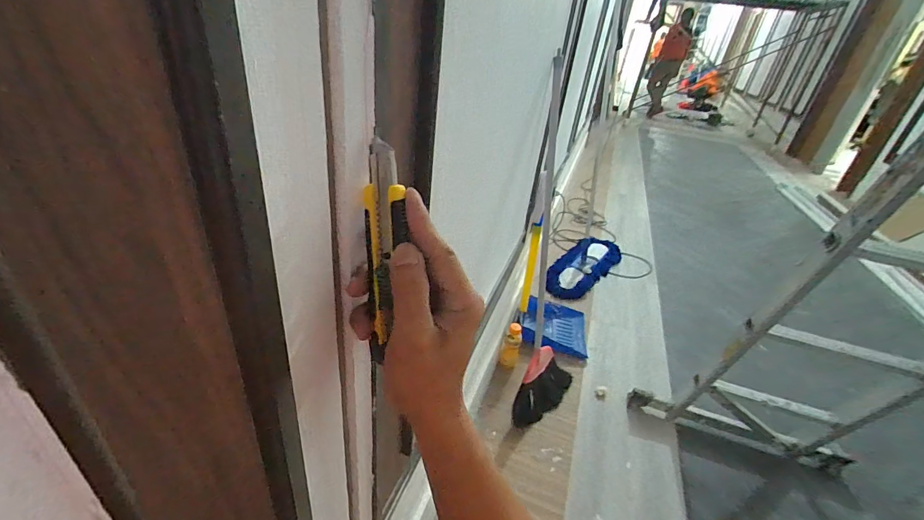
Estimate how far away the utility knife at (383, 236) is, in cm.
28.1
